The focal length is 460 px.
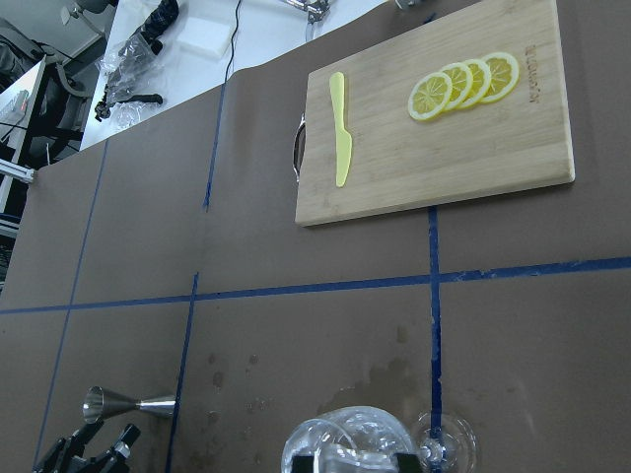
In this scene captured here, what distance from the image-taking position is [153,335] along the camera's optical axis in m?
0.755

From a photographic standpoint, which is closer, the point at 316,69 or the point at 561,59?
the point at 561,59

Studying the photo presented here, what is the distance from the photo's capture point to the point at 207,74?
1083 mm

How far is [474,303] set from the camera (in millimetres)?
452

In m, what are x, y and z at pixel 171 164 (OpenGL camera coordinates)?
(-0.278, 0.136, -0.872)

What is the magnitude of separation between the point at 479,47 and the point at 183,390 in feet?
1.978

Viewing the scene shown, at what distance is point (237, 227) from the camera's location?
0.704 metres

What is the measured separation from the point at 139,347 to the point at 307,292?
1.179 feet

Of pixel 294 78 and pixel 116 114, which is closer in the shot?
pixel 294 78

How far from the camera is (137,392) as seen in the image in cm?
73.7

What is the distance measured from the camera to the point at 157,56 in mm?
1242

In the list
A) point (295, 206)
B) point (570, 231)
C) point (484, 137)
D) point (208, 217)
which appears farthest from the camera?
point (208, 217)

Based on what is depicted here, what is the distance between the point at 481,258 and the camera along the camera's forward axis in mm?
461

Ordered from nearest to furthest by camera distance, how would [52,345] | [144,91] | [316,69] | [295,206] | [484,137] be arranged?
[484,137], [295,206], [316,69], [52,345], [144,91]

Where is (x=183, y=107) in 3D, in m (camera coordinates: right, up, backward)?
(-0.263, 0.252, -0.903)

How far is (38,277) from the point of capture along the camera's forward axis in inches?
42.97

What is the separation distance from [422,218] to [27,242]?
44.04 inches

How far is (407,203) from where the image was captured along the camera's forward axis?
51.4 cm

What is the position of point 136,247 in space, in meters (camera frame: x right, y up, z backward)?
(-0.340, -0.024, -0.861)

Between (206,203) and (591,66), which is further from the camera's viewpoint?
(206,203)

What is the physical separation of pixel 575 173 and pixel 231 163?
1.676ft

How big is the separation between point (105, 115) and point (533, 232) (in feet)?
4.051

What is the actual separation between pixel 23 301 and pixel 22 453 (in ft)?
1.198
